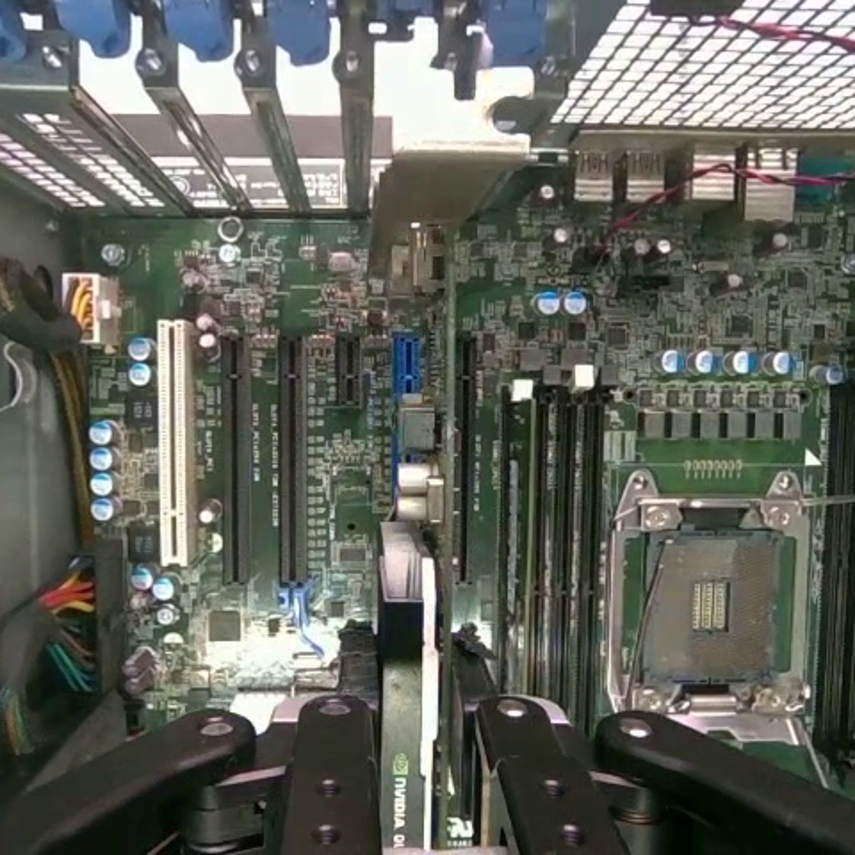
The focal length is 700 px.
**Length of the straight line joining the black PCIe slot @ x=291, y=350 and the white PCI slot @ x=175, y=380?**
about 4.2 cm

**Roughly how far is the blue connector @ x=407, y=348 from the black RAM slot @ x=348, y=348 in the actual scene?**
about 2.1 cm

